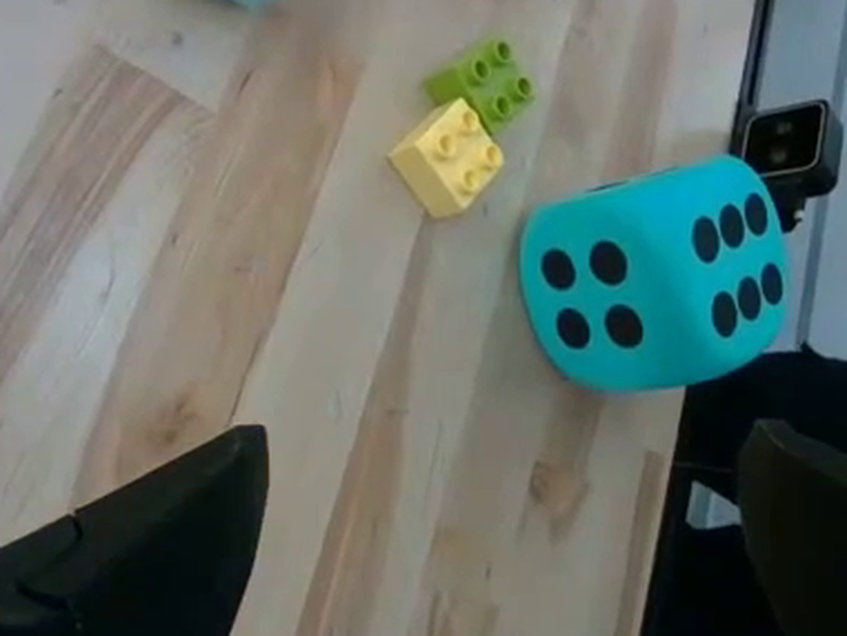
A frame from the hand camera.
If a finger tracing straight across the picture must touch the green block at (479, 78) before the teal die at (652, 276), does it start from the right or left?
left
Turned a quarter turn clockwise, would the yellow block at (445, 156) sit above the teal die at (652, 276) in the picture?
yes
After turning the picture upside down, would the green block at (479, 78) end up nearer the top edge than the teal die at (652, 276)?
no
